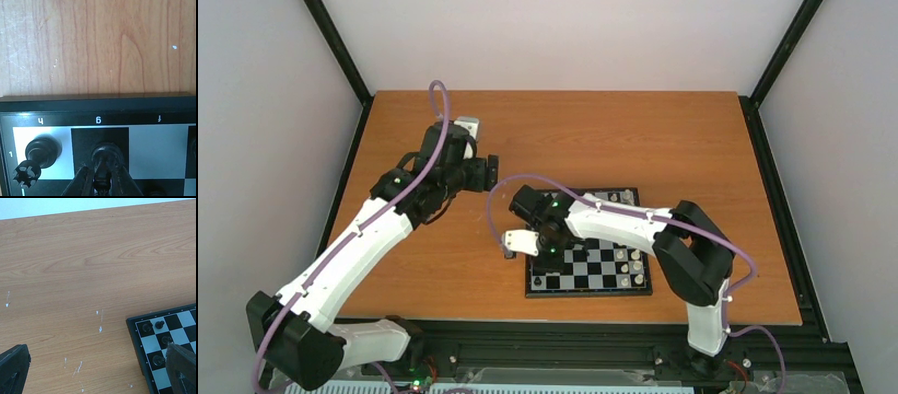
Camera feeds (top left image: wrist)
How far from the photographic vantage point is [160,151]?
0.108m

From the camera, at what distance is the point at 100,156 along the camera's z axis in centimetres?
10.4

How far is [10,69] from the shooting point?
0.121m

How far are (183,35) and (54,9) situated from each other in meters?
0.074

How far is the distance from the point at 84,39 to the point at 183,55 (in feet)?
0.190

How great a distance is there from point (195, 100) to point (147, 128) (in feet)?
0.095

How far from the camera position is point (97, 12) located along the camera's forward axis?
11.3 cm

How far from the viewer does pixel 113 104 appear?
4.14 inches

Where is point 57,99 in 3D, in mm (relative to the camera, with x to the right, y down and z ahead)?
(-24, 1, 120)

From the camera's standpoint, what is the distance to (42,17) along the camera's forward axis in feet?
0.376

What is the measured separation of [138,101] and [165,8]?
2.11 inches

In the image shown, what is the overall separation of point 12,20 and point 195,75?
4.36 inches

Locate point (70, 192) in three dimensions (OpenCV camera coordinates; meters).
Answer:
(-0.009, 0.031, 0.065)

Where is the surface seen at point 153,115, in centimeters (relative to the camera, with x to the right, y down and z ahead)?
(2.9, 1.0, 10.4)

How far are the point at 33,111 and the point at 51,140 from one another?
1.9 centimetres

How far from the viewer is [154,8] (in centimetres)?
11.0

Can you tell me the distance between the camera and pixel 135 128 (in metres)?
0.106

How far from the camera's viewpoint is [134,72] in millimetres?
117
